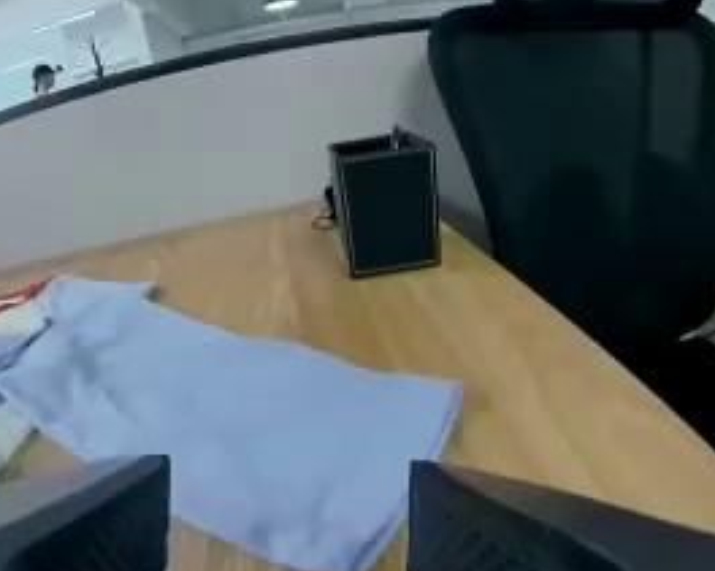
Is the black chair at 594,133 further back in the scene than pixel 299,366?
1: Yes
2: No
1: Yes
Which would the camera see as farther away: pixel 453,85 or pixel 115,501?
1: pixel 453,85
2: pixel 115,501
1: pixel 453,85
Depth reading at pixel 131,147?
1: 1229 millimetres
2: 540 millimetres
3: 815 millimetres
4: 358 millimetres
2: 540 millimetres
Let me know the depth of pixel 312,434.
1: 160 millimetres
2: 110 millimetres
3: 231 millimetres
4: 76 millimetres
3: 231 millimetres
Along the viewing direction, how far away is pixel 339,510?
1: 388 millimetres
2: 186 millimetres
2: 186 millimetres
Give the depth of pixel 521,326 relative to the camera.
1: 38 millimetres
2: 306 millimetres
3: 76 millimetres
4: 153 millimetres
2: 306 millimetres
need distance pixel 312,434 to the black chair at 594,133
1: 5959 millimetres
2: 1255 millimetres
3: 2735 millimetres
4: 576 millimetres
4: 576 millimetres
